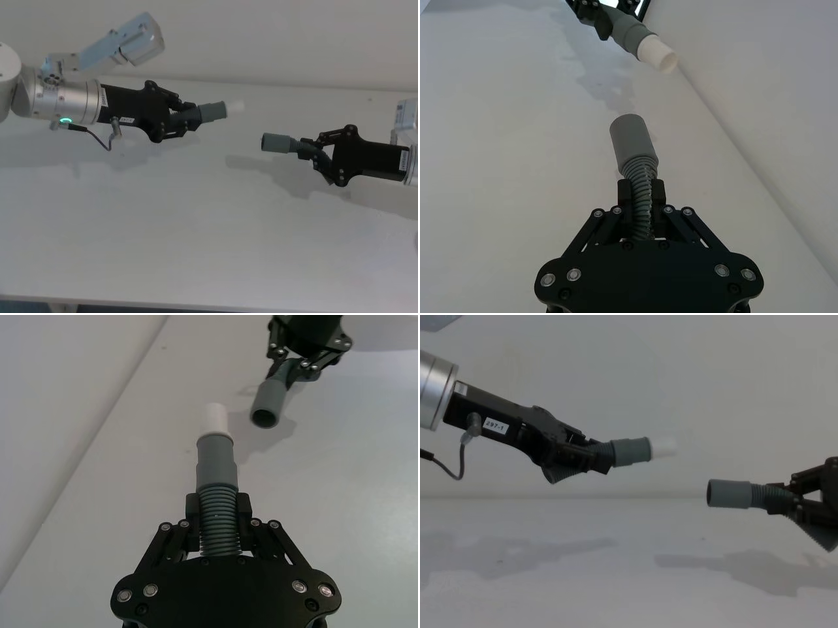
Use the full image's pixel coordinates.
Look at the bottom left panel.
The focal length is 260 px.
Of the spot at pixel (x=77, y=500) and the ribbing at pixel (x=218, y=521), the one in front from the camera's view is the ribbing at pixel (x=218, y=521).
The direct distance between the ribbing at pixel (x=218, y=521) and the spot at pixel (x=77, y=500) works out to 9.2 in.
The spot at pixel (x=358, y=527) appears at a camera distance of 10.3 in.
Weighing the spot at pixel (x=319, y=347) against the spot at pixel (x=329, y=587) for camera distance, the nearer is the spot at pixel (x=329, y=587).
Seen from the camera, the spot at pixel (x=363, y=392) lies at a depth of 14.2 in.
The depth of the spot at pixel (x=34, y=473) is 12.1 in.
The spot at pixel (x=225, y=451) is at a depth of 6.4 in.
